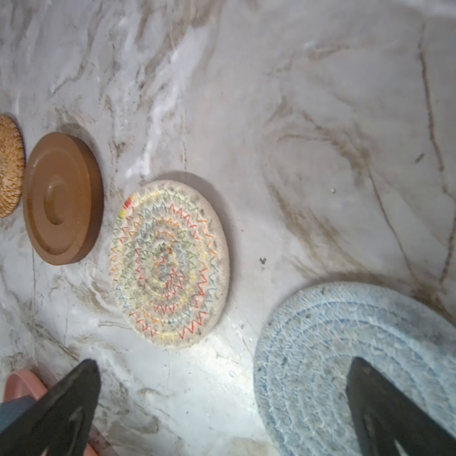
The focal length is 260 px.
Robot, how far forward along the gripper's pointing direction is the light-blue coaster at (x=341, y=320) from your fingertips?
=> About 2.6 centimetres.
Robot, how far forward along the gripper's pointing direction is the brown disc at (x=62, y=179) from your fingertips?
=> About 15.8 centimetres.
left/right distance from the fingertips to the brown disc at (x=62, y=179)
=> Left by 13.8 centimetres.
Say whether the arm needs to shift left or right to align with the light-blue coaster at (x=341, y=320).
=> Right.
